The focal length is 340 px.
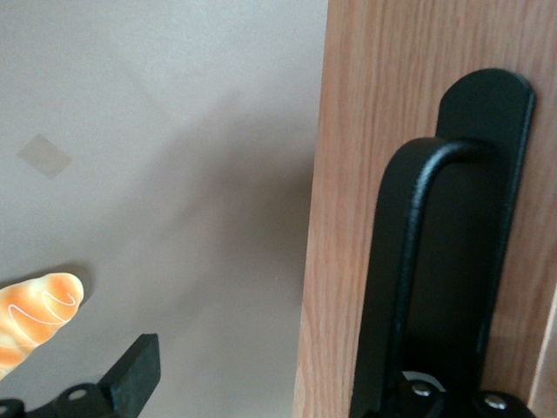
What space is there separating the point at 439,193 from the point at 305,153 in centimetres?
26.5

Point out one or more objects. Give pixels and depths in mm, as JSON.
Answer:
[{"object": "handle", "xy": [410, 260], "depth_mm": 98}]

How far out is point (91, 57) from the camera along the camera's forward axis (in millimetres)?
272

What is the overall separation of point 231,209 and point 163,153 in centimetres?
8.7

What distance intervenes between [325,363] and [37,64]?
0.30 m

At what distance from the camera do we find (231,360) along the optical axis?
390mm

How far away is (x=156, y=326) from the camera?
0.34m

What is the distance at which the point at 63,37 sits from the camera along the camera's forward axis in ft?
0.86

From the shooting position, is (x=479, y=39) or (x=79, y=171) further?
(x=79, y=171)

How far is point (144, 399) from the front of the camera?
0.13 m

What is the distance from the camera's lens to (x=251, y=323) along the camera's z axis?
0.39 metres

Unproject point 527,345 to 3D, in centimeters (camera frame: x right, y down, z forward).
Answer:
(7.4, 3.9, 10.1)

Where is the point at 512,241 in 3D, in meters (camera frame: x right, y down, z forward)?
(0.071, 0.009, 0.103)

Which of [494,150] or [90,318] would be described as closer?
[494,150]

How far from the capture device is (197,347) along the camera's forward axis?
36.7 centimetres

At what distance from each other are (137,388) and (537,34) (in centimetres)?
17.3

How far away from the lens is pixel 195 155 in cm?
32.4
